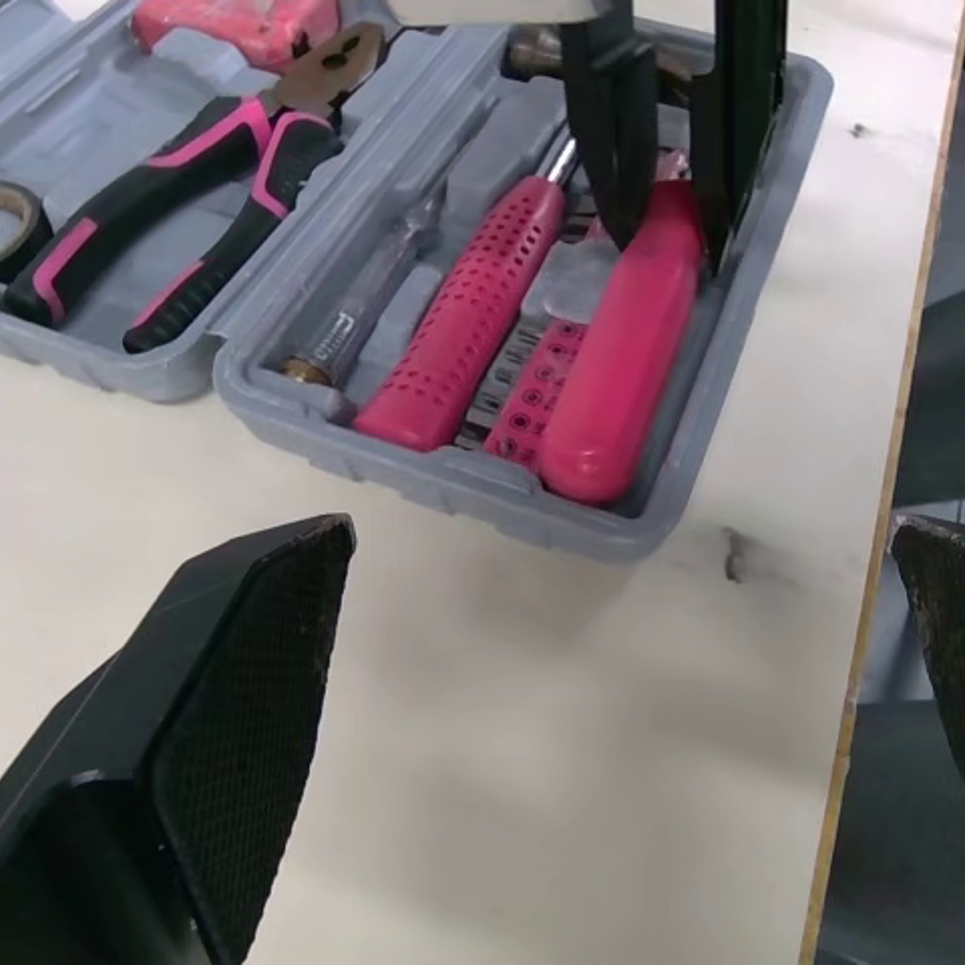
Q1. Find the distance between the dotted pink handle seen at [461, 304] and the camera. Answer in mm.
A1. In this image, the depth of the dotted pink handle seen at [461, 304] is roughly 212 mm.

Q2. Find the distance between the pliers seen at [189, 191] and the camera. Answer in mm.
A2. In this image, the depth of the pliers seen at [189, 191] is roughly 245 mm.

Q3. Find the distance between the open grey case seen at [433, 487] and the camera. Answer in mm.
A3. In this image, the depth of the open grey case seen at [433, 487] is roughly 186 mm.

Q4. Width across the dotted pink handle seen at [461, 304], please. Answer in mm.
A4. The dotted pink handle seen at [461, 304] has a width of 22 mm.

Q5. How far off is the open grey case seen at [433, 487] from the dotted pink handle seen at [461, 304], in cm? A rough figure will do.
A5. The open grey case seen at [433, 487] lies at a distance from the dotted pink handle seen at [461, 304] of about 5 cm.

